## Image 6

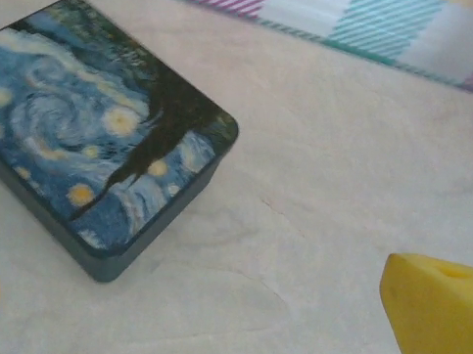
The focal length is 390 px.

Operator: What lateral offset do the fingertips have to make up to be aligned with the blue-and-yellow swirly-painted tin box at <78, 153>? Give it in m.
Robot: Left 0.064 metres
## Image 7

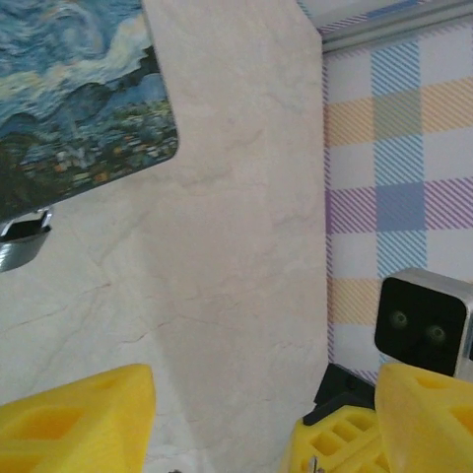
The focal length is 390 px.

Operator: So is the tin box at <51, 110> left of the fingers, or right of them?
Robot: Left
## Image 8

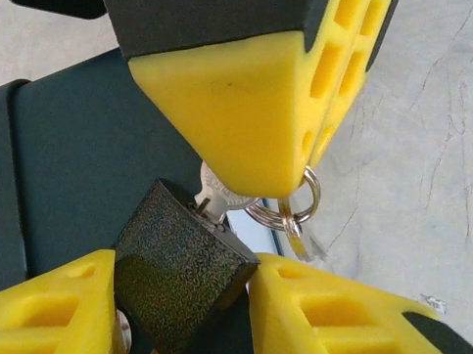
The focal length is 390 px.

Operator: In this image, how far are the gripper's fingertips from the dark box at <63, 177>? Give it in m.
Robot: Approximately 0.048 metres
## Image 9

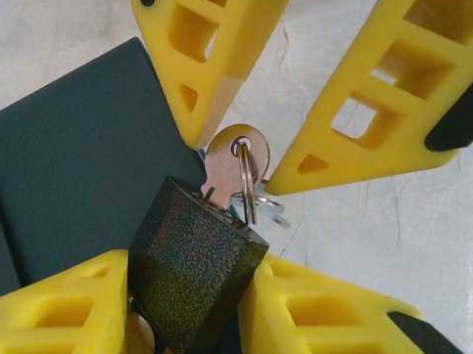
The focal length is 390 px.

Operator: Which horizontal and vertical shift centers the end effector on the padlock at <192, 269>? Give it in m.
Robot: Right 0.001 metres and up 0.012 metres
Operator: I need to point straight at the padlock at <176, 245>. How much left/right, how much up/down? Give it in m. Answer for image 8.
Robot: Left 0.003 metres and up 0.012 metres
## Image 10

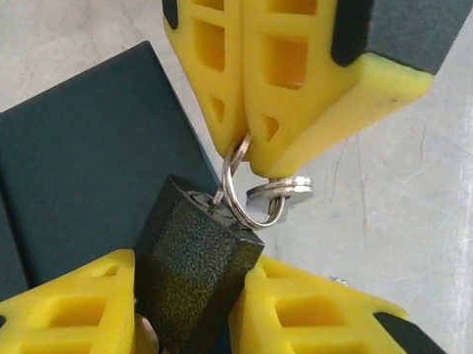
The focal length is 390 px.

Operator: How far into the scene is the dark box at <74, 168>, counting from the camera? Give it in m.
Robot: Approximately 0.113 metres
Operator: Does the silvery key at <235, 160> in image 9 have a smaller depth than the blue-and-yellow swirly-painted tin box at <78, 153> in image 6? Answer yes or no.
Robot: Yes
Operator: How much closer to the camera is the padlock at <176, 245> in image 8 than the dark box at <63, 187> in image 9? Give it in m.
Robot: 0.025 metres
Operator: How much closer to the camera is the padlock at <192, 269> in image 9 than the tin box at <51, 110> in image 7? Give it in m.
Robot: 0.087 metres
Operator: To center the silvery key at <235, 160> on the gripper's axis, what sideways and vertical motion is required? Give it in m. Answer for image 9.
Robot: Right 0.011 metres and up 0.027 metres
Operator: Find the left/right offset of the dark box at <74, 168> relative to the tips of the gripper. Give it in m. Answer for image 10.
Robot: Left 0.033 metres
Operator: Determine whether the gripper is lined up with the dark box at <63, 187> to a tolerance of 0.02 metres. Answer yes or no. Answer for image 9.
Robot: No
